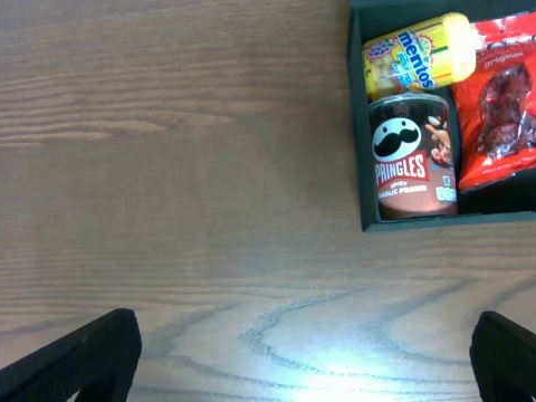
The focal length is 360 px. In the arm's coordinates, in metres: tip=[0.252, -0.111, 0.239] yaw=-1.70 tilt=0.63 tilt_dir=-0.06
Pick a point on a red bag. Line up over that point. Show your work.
Red bag: pixel (517, 106)
Spot straight below the gripper: (315, 282)
Offset right in the picture ≈ 0.171 m
Offset up in the picture ≈ 0.148 m
Picture right, in the arm's axes = (cos(yaw), sin(yaw)) = (cos(-1.70), sin(-1.70)) = (-0.129, -0.992)
Picture up, in the arm's axes = (-sin(yaw), cos(yaw)) = (0.992, -0.129)
Move = offset right × picture right + offset up × picture up = 0.171 × (-0.129, -0.992) + 0.148 × (0.992, -0.129) = (0.125, -0.189) m
Target = tip + move = (0.252, -0.111) + (0.125, -0.189) = (0.377, -0.300) m
Distance to move = √(0.125² + (-0.189)²) = 0.227 m
Lined up already (within 0.02 m)? 0.227 ≥ 0.02, so no
